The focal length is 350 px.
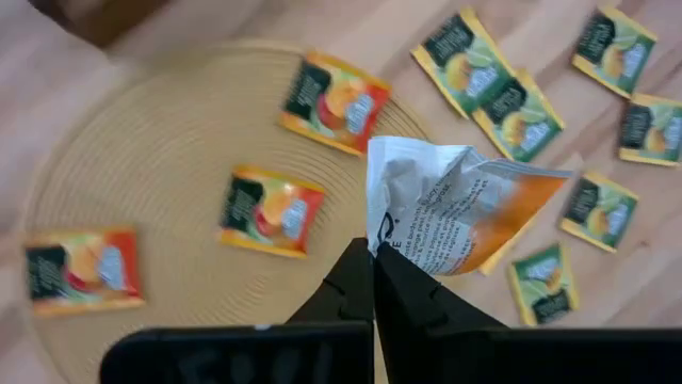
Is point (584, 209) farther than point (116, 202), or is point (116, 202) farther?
point (584, 209)

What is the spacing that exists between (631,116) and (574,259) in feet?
0.514

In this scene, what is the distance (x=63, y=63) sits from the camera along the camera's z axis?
24.4 cm

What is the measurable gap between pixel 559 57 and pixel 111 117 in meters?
0.393

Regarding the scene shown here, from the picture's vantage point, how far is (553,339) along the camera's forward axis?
36 mm

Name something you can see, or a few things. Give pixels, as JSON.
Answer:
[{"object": "white-and-orange tea sachet", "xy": [458, 208]}]

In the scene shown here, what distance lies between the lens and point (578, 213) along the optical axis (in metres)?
0.349

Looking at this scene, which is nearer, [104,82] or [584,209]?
[104,82]

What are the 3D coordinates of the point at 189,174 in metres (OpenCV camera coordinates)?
(-0.121, -0.016, 0.269)

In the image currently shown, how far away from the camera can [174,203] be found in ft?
0.882

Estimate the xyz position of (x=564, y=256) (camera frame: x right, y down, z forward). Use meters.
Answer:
(0.227, 0.063, 0.353)

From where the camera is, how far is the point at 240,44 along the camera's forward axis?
0.874 feet

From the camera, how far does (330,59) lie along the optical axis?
28.0 cm

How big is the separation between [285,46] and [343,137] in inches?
3.36

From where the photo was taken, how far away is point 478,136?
32.0 centimetres

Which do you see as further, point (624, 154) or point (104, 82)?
point (624, 154)

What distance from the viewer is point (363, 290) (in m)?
0.072

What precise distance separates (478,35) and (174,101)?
26.4 centimetres
